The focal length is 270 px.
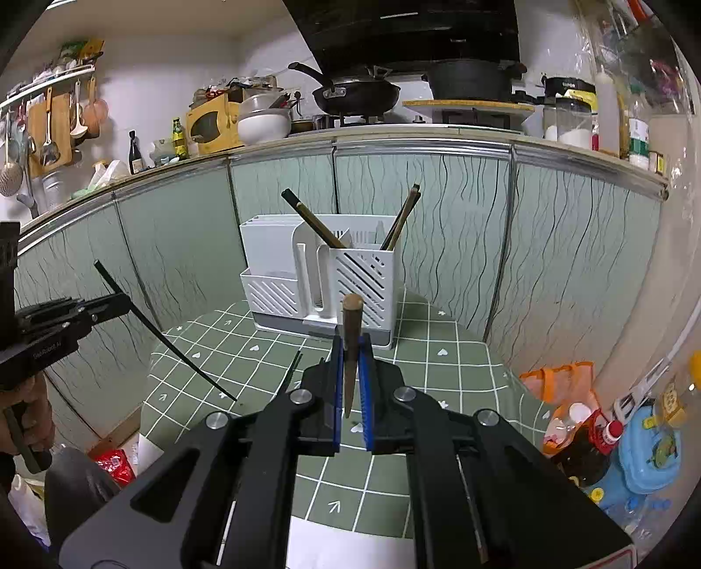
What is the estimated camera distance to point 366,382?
0.291 ft

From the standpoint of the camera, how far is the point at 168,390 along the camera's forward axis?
0.324 metres

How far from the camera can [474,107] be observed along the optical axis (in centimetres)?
58.7

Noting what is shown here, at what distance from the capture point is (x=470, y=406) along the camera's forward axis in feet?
0.940

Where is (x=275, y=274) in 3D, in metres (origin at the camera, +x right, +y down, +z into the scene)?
(-0.112, -0.009, 0.408)

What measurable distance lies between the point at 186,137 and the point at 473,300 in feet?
4.922

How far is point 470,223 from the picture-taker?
571 mm

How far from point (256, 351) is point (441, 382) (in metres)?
0.284

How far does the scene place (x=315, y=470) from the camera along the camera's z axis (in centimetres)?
23.5

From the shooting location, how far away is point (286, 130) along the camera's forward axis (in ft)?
2.578

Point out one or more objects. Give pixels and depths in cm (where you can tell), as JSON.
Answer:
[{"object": "white paper", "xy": [351, 543]}, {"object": "blue toy", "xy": [649, 447]}, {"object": "brown wooden chopstick", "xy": [351, 333], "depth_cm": 10.6}]

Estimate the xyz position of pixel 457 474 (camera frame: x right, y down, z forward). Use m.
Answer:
(0.026, 0.046, 0.047)

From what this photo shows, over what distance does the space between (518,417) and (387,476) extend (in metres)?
0.182

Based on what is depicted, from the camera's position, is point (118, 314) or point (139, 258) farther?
point (139, 258)

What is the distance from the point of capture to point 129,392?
0.620 metres

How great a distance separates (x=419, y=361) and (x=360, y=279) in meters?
0.149

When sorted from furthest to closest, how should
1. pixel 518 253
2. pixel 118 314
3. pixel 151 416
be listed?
1. pixel 518 253
2. pixel 151 416
3. pixel 118 314

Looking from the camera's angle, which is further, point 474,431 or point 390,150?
point 390,150
